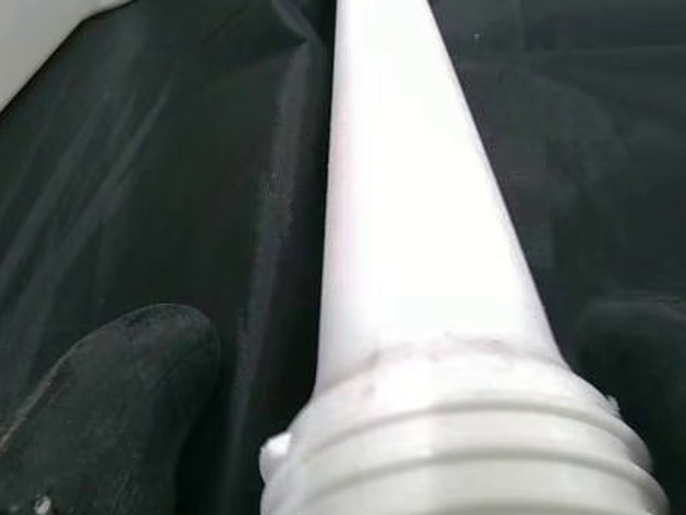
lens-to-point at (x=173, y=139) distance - 7.2 inches
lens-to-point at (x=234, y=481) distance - 3.7 inches
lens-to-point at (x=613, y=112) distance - 7.4 inches
